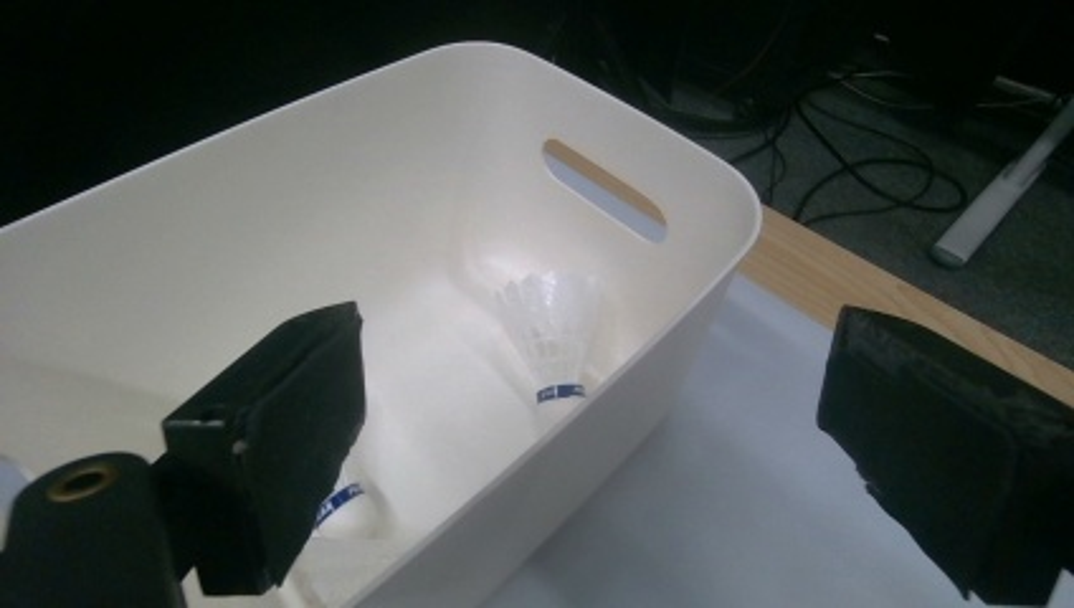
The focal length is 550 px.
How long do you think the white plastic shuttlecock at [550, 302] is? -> It's 7.5 cm long.
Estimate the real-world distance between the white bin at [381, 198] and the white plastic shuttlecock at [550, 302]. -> It comes to 11.8 cm.
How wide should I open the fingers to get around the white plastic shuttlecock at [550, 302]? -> Maybe 4.9 cm.
